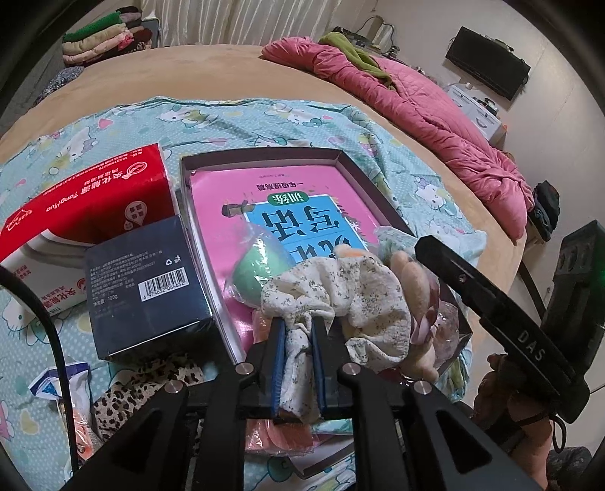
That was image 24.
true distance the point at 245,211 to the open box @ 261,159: 8.6 cm.
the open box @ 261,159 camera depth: 26.6 cm.
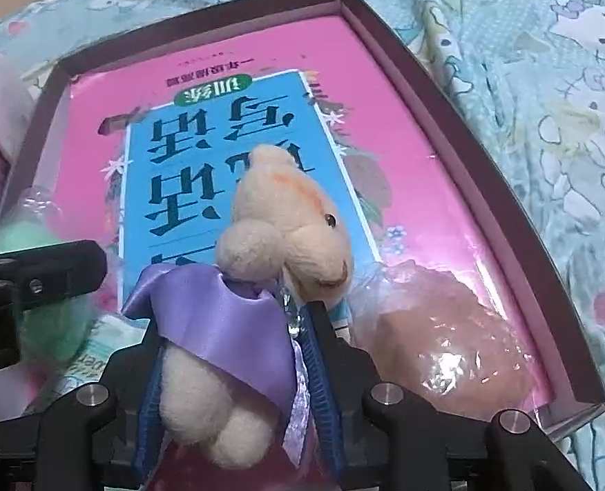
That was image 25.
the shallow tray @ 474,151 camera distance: 16.9 cm.
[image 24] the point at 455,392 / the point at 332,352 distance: 23.0 cm.
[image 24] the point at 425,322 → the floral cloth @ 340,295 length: 6.0 cm.
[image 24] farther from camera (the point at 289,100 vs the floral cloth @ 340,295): The point at 289,100.
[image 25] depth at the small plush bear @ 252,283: 10.6 cm.
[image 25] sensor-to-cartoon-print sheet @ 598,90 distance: 20.6 cm.
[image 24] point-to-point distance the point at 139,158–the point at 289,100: 47.3 cm.
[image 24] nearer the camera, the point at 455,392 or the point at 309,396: The point at 309,396.
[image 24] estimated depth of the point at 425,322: 13.0 cm.
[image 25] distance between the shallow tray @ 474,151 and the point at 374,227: 5.5 cm.
